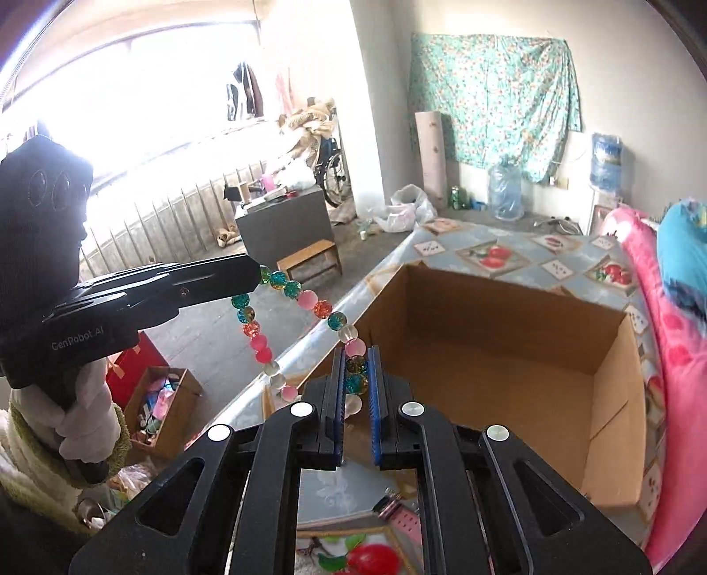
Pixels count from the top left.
The real-world distance between the surface at [474, 270] and the surface at [314, 472] is approximately 40.5 cm.
Measured from the camera, the surface at [335, 101] is 158.0 cm away.
Between the surface at [407, 124] and the surface at [311, 413], the one more in the foreground is the surface at [311, 413].
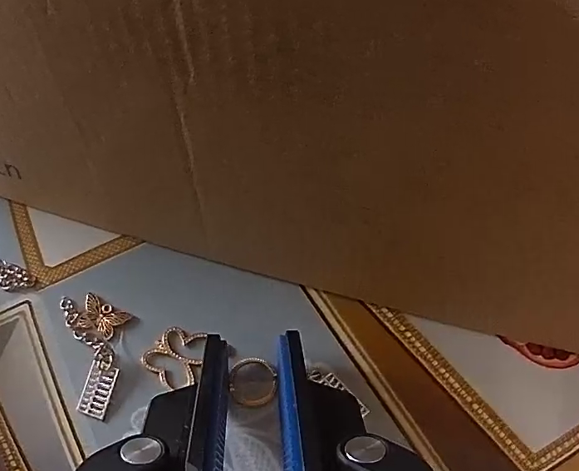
The real-world distance between the surface at [532, 368] and the surface at [262, 298] is approximately 8.2 cm.
Measured from the camera, the surface at [242, 445] is 11.8 cm away.
Between the surface at [532, 368] and the surface at [527, 17], the one more in the foreground is the surface at [527, 17].
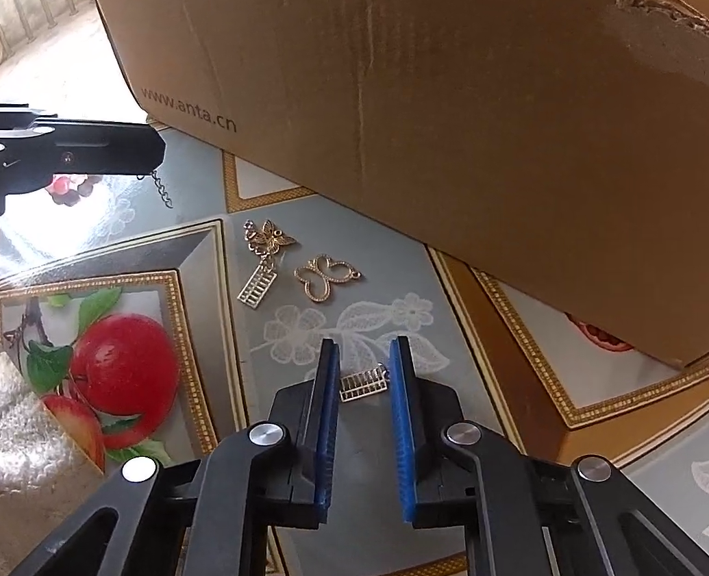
The real-world distance between the surface at [643, 263] and the surface at [224, 161] is approximately 16.9 cm.
Measured from the camera, the surface at [490, 320] is 13.6 cm away.
Between the surface at [412, 181] and the surface at [643, 263], the one more in the foreground is the surface at [643, 263].
